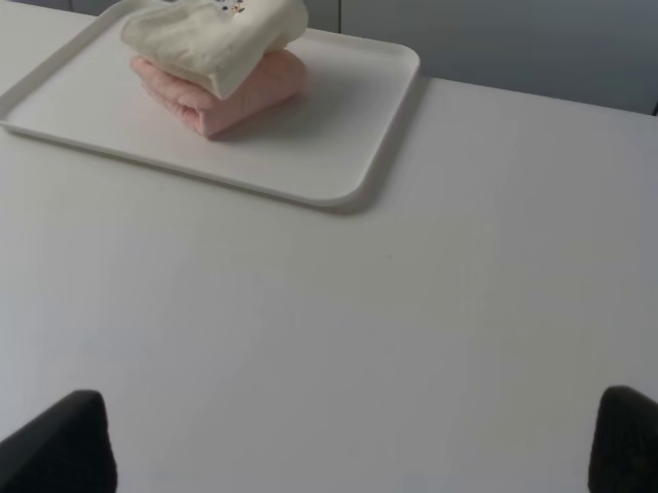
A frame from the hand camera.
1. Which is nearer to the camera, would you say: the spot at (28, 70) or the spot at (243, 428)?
The spot at (243, 428)
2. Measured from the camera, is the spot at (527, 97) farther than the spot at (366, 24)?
No
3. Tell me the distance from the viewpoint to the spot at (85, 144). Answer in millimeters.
506 millimetres
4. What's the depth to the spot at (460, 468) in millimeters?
346 millimetres
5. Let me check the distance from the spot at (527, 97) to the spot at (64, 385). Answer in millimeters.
441 millimetres
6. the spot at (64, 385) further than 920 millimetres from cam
No
